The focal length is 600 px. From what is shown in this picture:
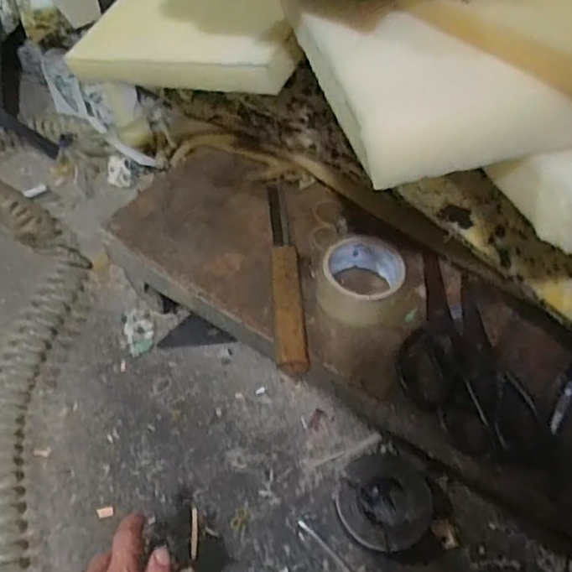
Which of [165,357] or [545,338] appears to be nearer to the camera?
[545,338]

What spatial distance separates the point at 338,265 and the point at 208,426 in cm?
27.0

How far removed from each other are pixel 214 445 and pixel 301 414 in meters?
0.119

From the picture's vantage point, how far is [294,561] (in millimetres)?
677

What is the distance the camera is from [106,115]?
1158mm

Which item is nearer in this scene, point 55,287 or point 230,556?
point 230,556

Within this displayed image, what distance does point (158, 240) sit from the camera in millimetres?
713

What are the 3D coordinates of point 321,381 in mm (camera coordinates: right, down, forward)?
(38, 103, 650)

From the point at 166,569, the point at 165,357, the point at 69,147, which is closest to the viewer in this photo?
the point at 166,569

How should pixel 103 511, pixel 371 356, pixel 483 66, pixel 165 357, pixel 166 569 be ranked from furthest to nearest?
pixel 165 357, pixel 103 511, pixel 371 356, pixel 166 569, pixel 483 66

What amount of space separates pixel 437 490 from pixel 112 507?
38.5cm

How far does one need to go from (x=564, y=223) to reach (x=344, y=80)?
0.522 ft

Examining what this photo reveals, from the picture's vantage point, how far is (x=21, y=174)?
42.89 inches

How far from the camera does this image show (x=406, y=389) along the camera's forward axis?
607 mm

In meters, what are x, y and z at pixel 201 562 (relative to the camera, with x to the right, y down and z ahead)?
(-0.094, 0.310, 0.676)

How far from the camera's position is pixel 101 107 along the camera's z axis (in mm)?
1161

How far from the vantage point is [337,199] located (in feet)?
2.567

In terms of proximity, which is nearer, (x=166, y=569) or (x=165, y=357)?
(x=166, y=569)

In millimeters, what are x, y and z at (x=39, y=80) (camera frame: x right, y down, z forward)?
(-507, -422, 1241)

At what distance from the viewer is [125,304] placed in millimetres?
893

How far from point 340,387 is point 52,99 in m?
0.902

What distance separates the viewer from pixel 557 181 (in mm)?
365

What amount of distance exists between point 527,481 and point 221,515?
1.133ft
